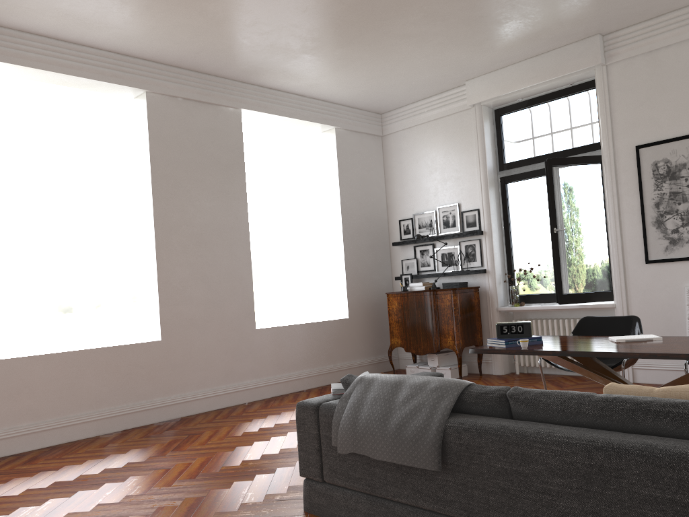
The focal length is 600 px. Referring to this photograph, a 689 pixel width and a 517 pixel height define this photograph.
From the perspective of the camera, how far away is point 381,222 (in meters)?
9.25

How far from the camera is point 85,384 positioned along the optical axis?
5971mm

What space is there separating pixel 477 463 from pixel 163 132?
5.46 m

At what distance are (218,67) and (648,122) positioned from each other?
4919mm

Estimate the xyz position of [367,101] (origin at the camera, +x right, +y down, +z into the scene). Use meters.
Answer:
(0.34, -2.47, 8.67)

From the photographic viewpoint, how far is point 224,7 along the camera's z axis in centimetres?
556

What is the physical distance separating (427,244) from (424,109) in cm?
198

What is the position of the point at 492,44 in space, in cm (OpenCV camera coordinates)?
(171, -263, 689)

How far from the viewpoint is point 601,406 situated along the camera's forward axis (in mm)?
2426

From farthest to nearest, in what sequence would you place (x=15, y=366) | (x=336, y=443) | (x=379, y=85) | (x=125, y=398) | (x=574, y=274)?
(x=379, y=85) > (x=574, y=274) > (x=125, y=398) > (x=15, y=366) > (x=336, y=443)

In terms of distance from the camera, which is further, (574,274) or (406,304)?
(406,304)

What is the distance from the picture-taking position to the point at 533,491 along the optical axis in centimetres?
247

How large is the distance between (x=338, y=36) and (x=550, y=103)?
3049 millimetres

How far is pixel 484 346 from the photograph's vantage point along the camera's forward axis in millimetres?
4821

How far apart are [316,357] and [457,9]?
4.61 m

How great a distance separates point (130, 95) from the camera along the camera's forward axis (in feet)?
22.1

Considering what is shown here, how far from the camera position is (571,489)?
235cm

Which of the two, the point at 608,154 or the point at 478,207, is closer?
the point at 608,154

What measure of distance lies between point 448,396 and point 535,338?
2.06 meters

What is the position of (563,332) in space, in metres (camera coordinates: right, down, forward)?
(2.75, 0.77, 7.50)

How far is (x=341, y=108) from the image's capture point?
8.74 meters

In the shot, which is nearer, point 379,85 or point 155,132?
point 155,132

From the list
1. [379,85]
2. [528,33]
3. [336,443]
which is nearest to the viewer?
[336,443]
